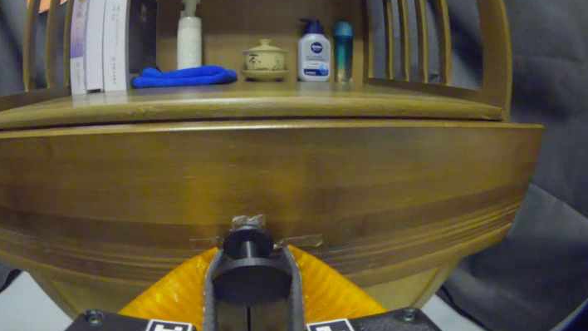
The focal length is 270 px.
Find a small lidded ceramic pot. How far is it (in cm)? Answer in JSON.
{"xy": [265, 59], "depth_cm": 41.0}
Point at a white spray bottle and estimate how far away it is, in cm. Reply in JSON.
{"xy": [189, 33], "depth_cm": 40.8}
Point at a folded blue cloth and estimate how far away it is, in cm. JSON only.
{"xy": [184, 76], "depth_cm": 35.4}
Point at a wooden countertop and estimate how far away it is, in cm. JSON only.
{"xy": [232, 105], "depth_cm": 13.2}
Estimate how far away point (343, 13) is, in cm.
47.5
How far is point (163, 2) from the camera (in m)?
0.436
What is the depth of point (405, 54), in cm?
35.5
